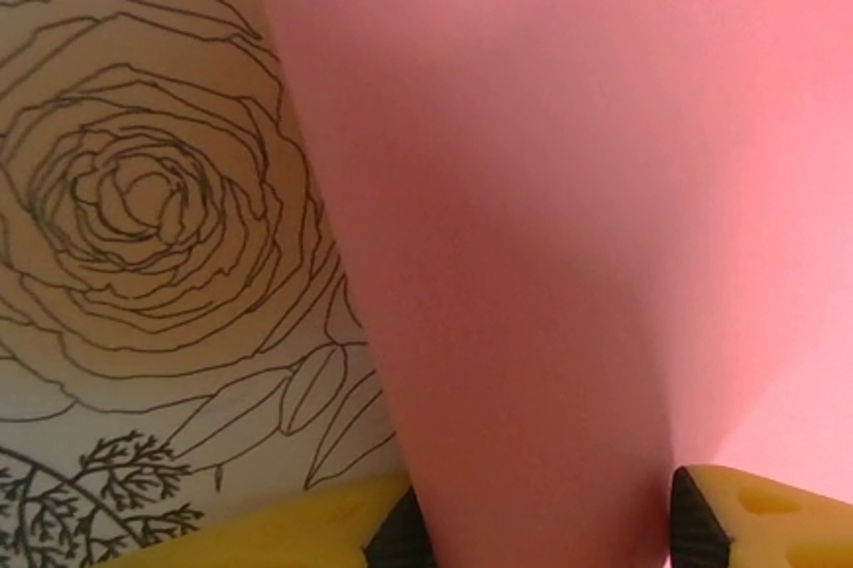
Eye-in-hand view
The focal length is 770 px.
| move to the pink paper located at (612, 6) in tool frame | Right 0.6 cm / up 5.7 cm / forward 1.3 cm. |
